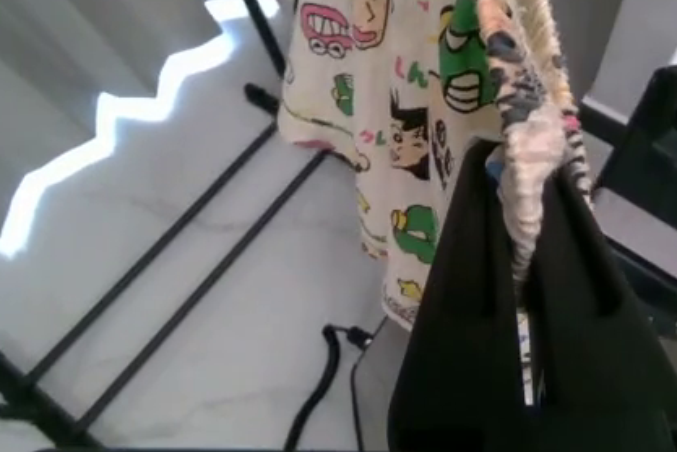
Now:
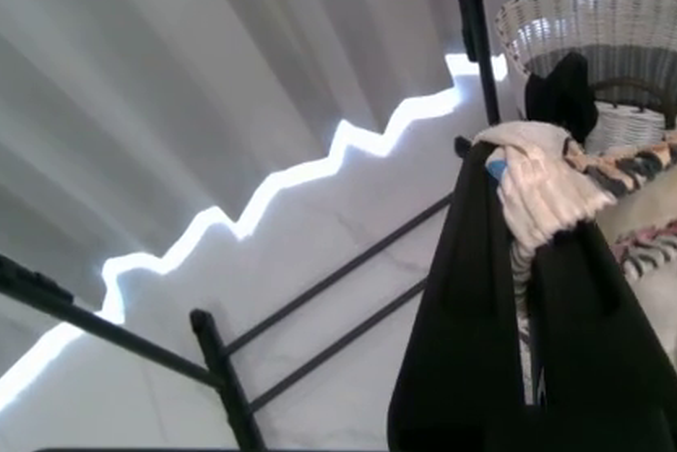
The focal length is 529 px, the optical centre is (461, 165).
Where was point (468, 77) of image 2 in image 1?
[236, 20]
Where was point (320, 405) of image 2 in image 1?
[166, 392]
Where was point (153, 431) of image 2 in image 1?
out of view
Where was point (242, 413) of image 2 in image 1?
[71, 434]
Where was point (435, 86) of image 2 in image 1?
[202, 36]
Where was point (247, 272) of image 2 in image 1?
[31, 288]
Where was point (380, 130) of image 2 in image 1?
[151, 94]
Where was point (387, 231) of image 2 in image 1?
[191, 198]
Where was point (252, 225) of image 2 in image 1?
[21, 236]
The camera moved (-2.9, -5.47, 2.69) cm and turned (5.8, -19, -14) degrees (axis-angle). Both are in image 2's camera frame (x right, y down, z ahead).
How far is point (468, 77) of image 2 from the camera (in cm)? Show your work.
Same point in image 1: (236, 20)
Lens distortion: small
With the camera's turn undone = (236, 20) rotated by (-5.8, 19, 14) degrees = (456, 59)
Disparity in y = 59 - 77 = -18 px
Pixels from centre = 59 - 165 = -106 px
Depth = (focal length · move down - pixels from centre · move ahead) / disparity = (529 · (-5.47) - (-106) · 2.69) / (-18) = (-2893.63 - (-285.14)) / (-18) = -2608.49 / (-18) = 144.9 cm
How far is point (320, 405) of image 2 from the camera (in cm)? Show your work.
Same point in image 1: (166, 392)
Lens distortion: small
With the camera's turn undone = (166, 392) rotated by (-5.8, 19, 14) degrees = (312, 371)
Disparity in y = 371 - 405 = -34 px
Pixels from centre = 371 - 165 = 206 px
Depth = (focal length · move down - pixels from centre · move ahead) / disparity = (529 · (-5.47) - 206 · 2.69) / (-34) = (-2893.63 - 554.14) / (-34) = -3447.77 / (-34) = 101.4 cm
